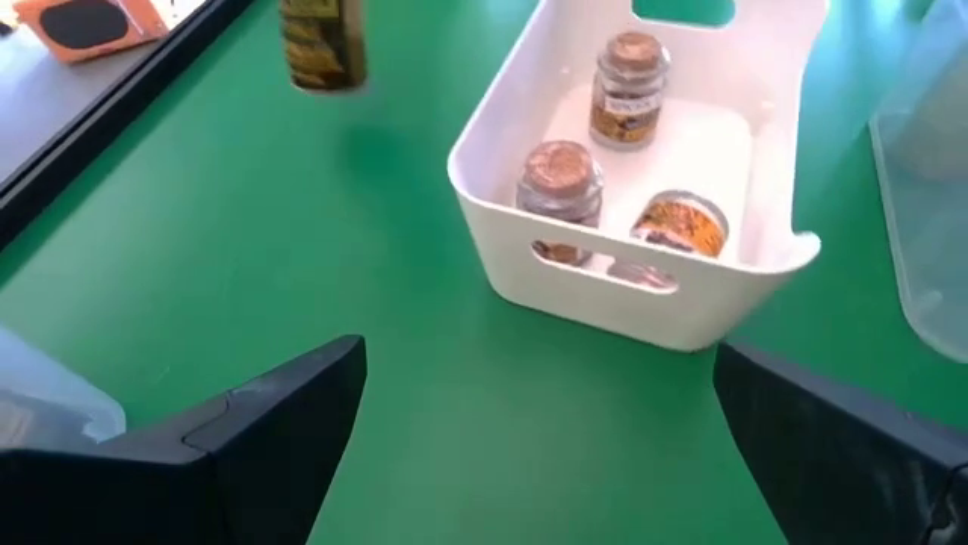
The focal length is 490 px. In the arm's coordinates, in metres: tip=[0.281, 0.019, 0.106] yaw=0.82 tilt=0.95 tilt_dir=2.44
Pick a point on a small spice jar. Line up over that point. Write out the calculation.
Small spice jar: pixel (632, 59)
Where the gripper would land: (532, 481)
Offset right in the picture ≈ 0.063 m
Offset up in the picture ≈ 0.195 m
Picture right, in the arm's axes = (cos(yaw), sin(yaw)) = (cos(0.82), sin(0.82)) = (0.682, 0.731)
Picture up, in the arm's axes = (-sin(yaw), cos(yaw)) = (-0.731, 0.682)
Move = offset right × picture right + offset up × picture up = 0.063 × (0.682, 0.731) + 0.195 × (-0.731, 0.682) = (-0.100, 0.179) m
Goal = tip + move = (0.281, 0.019) + (-0.100, 0.179) = (0.181, 0.198) m
Length of the move = √((-0.100)² + 0.179²) = 0.205 m
Lined up before the move (within 0.02 m)? 0.205 ≥ 0.02, so no
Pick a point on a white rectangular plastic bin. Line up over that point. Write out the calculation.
White rectangular plastic bin: pixel (720, 156)
Where the gripper would land: (532, 481)
Offset right in the picture ≈ 0.122 m
Offset up in the picture ≈ 0.180 m
Picture right, in the arm's axes = (cos(yaw), sin(yaw)) = (cos(0.82), sin(0.82)) = (0.682, 0.731)
Picture up, in the arm's axes = (-sin(yaw), cos(yaw)) = (-0.731, 0.682)
Move = offset right × picture right + offset up × picture up = 0.122 × (0.682, 0.731) + 0.180 × (-0.731, 0.682) = (-0.048, 0.212) m
Goal = tip + move = (0.281, 0.019) + (-0.048, 0.212) = (0.233, 0.231) m
Length of the move = √((-0.048)² + 0.212²) = 0.217 m
Lined up before the move (within 0.02 m)? 0.217 ≥ 0.02, so no
